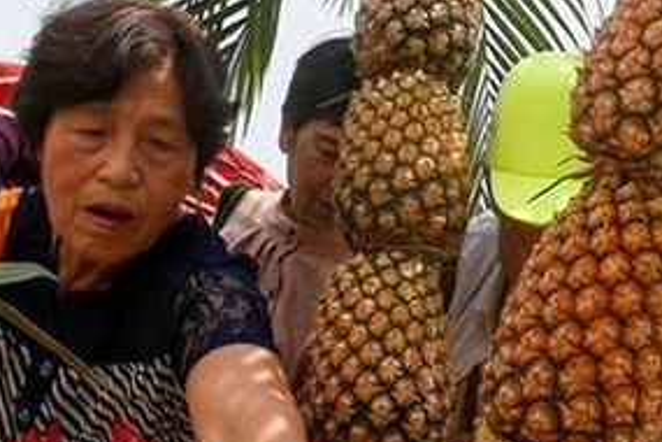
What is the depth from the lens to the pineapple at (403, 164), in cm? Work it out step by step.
Edges: (403, 71), (403, 252)
Real size across the line of sight ≈ 19.9 cm
Size in the image = 252 - 71 = 181 px
Focal length ≈ 1340 px
Distance = focal length * real size / size in the image = 1340 * 19.9 / 181 = 147.3 cm
